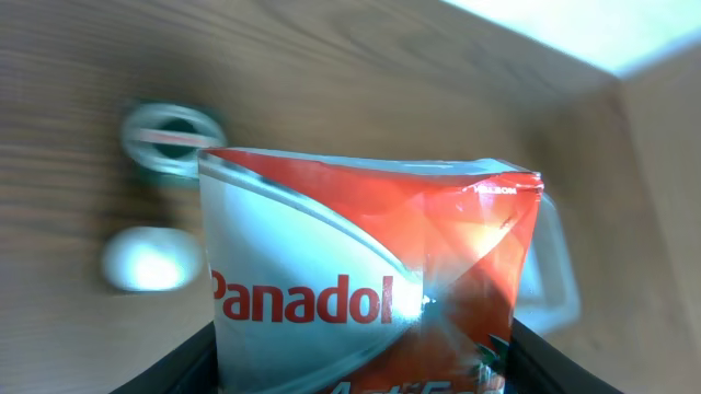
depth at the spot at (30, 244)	23 centimetres
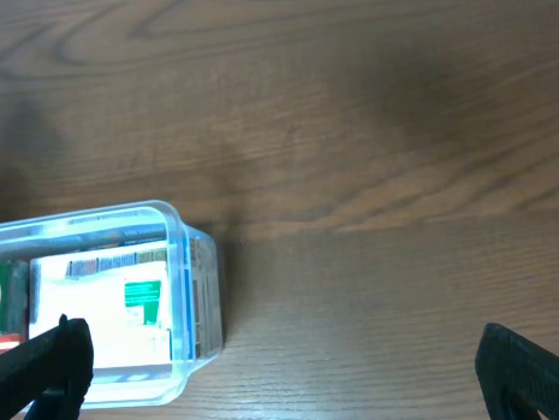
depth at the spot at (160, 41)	41 centimetres
